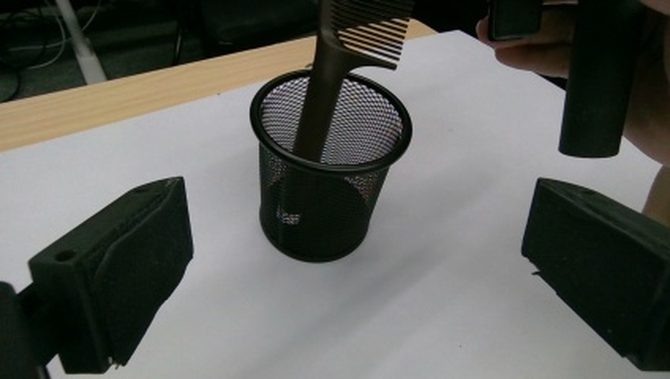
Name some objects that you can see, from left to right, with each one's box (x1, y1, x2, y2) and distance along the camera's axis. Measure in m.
1. black mesh pen holder: [250, 71, 411, 262]; 0.199 m
2. dark brown comb: [292, 0, 414, 161]; 0.181 m

